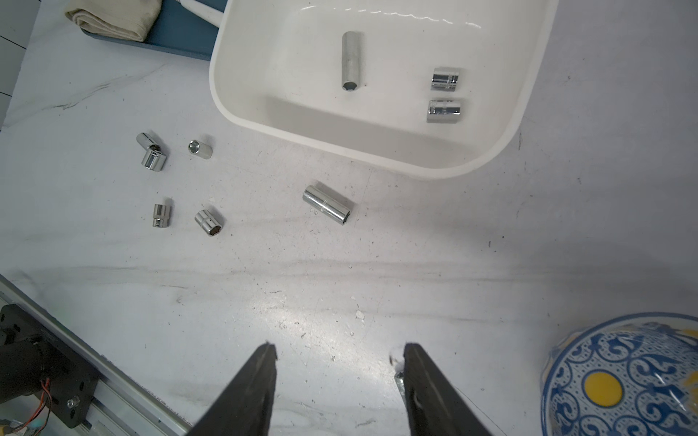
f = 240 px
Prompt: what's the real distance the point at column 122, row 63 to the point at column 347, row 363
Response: 0.461 metres

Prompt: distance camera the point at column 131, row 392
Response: 0.291 metres

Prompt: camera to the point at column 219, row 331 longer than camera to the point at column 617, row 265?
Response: yes

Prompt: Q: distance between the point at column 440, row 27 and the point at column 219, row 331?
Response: 0.365 metres

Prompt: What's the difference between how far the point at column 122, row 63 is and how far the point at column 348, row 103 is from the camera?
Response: 0.089 metres

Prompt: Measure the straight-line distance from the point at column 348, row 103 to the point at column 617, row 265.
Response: 0.256 metres

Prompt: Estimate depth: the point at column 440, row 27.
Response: 0.229 metres

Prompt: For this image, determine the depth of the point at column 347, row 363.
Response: 0.231 metres

